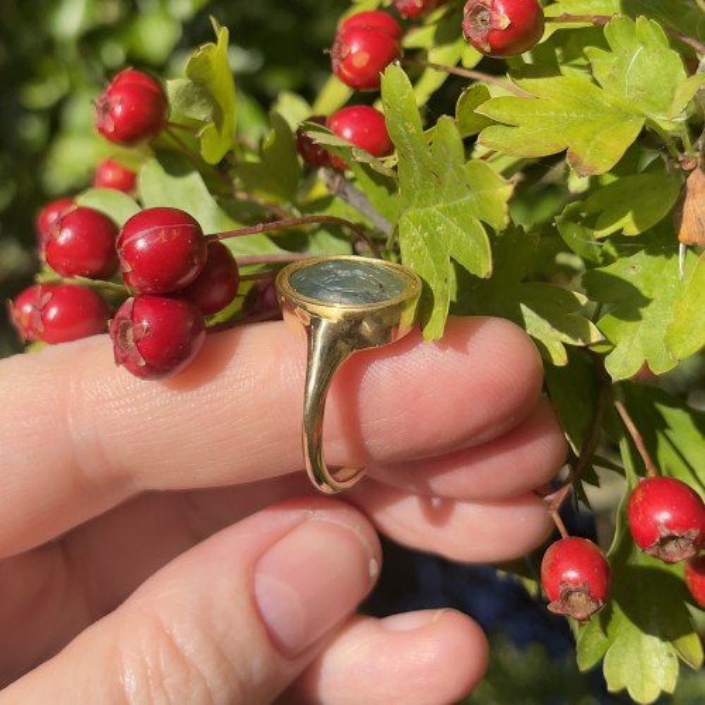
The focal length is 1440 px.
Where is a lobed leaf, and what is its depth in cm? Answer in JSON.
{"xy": [439, 202], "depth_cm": 15.6}
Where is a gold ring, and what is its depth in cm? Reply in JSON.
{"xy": [341, 332], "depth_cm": 15.9}
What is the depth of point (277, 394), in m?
0.18
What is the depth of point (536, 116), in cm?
15.0
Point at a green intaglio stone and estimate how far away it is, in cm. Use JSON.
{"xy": [348, 282], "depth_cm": 16.3}
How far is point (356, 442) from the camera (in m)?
0.18
